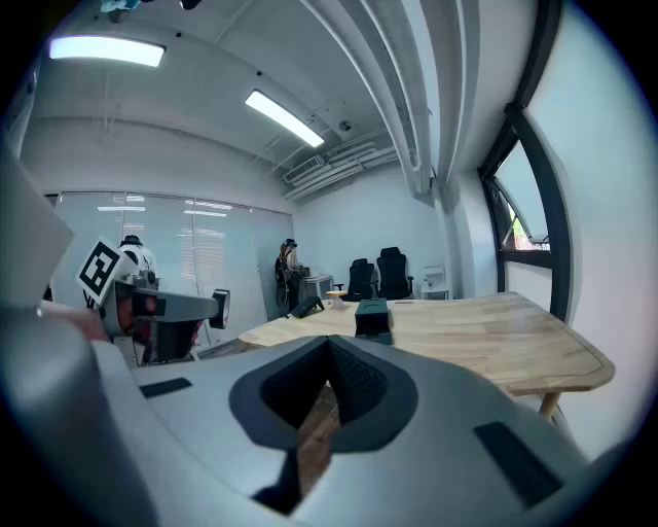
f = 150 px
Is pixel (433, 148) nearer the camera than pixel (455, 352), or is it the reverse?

Pixel (455, 352) is closer.

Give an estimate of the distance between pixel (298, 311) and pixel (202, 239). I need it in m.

Best guess: 2.33 m.

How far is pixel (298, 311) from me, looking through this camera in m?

Approximately 0.98 m.

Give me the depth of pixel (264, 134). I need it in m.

That's 2.27 m.

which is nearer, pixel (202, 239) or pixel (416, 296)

Pixel (202, 239), I think.

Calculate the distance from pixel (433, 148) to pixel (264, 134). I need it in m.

Roughly 2.76 m.

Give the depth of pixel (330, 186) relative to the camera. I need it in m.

Looks like 3.44 m.

